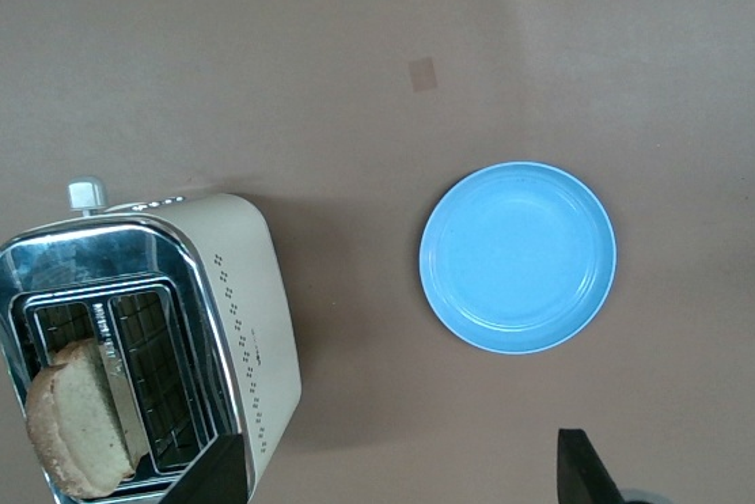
Suppose a sheet of paper hides the photo's left half. Would most of the toaster be hidden? -> Yes.
Suppose the image were accidentally flipped left-to-right. On which side of centre would the blue plate at 518,252 then be, left or right? -> Left.
